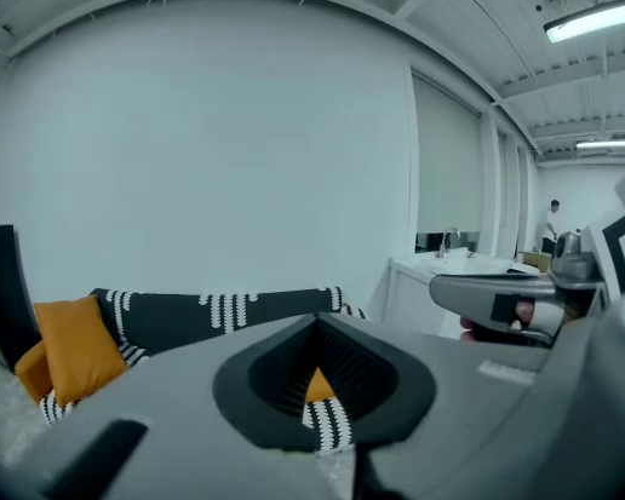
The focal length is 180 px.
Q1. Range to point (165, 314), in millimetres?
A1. About 781 mm.

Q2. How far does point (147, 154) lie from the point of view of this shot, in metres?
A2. About 0.653 m.

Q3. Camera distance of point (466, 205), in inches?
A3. About 60.4 in.

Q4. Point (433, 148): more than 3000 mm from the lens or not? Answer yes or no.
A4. No.

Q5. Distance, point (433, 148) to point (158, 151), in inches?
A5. About 76.9 in.

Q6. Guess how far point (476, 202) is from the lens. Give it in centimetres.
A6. About 159.4 cm.

